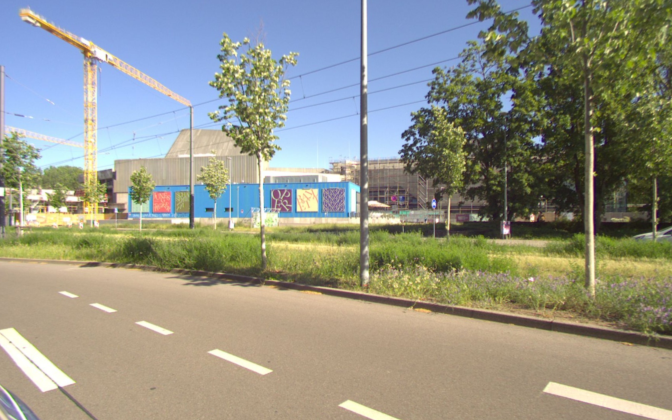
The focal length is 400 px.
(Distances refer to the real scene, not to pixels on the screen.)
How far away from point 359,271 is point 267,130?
430cm

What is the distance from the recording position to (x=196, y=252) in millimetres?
11087

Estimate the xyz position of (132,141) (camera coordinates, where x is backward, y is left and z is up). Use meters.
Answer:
(-28.21, 14.27, 4.65)

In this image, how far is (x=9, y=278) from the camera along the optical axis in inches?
428

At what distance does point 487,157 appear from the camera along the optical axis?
95.7ft

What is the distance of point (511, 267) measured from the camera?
24.1ft

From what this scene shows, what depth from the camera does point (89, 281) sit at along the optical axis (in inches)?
395

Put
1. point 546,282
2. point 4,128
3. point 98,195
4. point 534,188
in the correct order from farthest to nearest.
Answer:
point 98,195, point 534,188, point 4,128, point 546,282

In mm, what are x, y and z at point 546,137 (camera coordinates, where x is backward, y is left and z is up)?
(-30668, -16074, 5406)

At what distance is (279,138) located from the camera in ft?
33.0

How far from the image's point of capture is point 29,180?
2101cm

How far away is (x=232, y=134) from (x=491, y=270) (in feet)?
23.0

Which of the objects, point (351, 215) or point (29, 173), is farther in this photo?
point (351, 215)

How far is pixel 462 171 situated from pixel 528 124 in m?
13.9

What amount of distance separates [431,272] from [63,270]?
37.4 ft

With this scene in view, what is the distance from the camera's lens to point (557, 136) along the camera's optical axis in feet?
94.8

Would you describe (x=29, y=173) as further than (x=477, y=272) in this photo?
Yes

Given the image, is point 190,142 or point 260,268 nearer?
point 260,268

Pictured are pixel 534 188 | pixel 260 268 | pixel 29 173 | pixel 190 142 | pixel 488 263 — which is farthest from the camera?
pixel 190 142

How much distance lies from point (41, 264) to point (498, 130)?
104ft

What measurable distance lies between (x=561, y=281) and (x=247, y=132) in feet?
23.2

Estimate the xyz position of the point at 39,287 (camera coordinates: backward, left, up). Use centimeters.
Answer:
(-924, 684, -174)

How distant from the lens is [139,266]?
39.2 feet
